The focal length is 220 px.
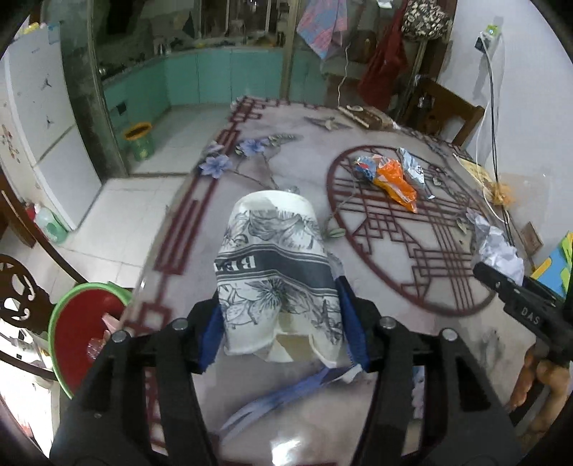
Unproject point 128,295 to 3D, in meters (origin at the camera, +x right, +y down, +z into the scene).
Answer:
(-0.258, 0.115, 0.281)

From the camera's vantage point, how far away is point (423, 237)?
0.314 m

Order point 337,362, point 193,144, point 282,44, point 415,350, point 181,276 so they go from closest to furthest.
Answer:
point 415,350
point 337,362
point 181,276
point 193,144
point 282,44

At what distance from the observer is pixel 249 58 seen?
1861 millimetres

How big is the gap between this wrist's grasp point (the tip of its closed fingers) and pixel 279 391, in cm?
13.3

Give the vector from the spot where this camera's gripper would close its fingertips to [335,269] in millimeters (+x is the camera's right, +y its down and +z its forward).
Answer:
(62, 20, 133)

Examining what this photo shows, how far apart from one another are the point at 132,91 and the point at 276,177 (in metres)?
2.113

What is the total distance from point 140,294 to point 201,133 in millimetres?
2020

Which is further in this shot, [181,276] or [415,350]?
[181,276]

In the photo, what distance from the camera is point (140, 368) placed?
0.182 feet

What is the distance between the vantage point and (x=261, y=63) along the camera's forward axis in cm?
191.4

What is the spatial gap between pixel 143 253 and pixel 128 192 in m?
0.613

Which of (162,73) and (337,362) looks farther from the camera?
(162,73)

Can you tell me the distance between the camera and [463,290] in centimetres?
25.4

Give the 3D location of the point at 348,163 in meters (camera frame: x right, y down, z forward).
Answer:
(0.127, -0.122, 0.417)

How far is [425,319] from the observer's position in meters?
0.225

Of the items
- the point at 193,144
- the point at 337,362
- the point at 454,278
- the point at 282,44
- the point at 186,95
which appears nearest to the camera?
the point at 337,362

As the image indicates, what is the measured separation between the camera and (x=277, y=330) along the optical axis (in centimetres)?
9.4

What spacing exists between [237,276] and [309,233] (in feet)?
0.136

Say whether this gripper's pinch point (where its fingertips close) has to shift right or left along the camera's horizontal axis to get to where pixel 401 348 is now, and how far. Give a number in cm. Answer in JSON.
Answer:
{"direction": "right", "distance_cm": 4.0}

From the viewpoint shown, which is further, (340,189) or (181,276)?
(340,189)

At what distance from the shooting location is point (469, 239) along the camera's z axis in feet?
1.070

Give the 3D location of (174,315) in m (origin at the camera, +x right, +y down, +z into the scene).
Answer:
(-0.122, 0.099, 0.205)

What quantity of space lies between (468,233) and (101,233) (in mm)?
1743

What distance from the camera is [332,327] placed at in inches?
3.45

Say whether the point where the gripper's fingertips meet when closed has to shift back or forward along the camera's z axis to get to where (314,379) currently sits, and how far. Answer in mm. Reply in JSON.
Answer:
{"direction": "forward", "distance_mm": 49}

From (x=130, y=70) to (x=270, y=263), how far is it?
7.529 ft
